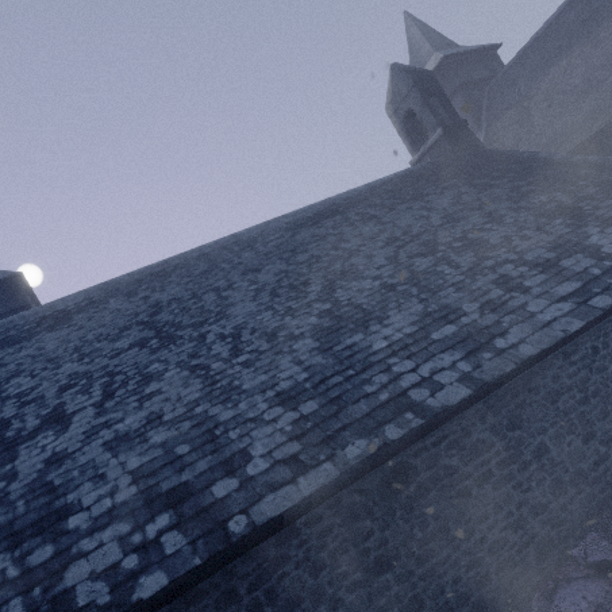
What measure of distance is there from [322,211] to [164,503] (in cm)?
1097

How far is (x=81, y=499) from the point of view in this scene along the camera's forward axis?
17.7 feet

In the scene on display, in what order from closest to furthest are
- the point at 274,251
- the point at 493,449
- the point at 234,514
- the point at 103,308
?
the point at 234,514 → the point at 493,449 → the point at 103,308 → the point at 274,251

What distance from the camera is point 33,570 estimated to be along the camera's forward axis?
4.56 m

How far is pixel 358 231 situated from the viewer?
1242 centimetres

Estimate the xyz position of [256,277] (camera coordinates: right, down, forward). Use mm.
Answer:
(-1300, -663, 10848)

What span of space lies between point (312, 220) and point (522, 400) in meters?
8.53

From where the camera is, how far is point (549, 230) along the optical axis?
1107cm

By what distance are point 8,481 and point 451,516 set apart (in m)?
6.51

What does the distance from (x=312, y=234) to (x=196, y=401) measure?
23.6 ft

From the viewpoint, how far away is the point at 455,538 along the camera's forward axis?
19.4 ft

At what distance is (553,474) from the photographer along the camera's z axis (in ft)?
22.4

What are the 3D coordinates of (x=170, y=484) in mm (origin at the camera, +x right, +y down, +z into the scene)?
(-1863, 2452, 5527)

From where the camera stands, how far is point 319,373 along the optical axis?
730cm

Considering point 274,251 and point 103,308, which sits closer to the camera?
point 103,308

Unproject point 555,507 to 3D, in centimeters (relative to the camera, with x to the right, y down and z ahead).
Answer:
(372, 306, 666)

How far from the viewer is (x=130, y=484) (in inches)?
219

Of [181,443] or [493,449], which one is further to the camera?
[493,449]

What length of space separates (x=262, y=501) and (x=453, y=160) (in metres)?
15.0

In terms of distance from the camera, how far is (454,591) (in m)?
5.66

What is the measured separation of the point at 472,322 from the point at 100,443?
670cm

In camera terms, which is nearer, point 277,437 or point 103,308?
point 277,437

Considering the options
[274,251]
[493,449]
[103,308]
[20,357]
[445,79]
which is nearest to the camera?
[493,449]
